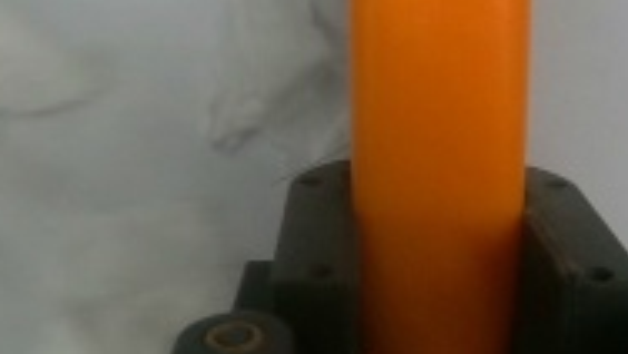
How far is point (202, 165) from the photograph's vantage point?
0.162 m

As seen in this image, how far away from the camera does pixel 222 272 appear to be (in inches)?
6.36

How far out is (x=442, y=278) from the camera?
0.289 feet

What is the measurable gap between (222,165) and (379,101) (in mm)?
81

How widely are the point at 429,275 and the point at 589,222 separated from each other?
0.021m

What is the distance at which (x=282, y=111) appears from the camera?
15.9 cm

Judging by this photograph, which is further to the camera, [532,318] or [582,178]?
[582,178]

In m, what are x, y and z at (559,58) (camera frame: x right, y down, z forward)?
(0.053, -0.025, 0.152)

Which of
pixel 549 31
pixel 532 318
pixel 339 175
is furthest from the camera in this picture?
pixel 549 31

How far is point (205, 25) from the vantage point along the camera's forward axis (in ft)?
0.522

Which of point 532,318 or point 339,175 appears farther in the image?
point 339,175

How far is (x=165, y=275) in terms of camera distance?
161 mm

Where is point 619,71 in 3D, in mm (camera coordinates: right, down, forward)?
(65, -22, 151)

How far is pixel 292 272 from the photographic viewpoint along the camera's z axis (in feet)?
0.256

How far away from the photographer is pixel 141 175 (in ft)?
0.535

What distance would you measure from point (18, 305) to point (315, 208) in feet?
0.335

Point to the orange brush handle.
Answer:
(435,85)
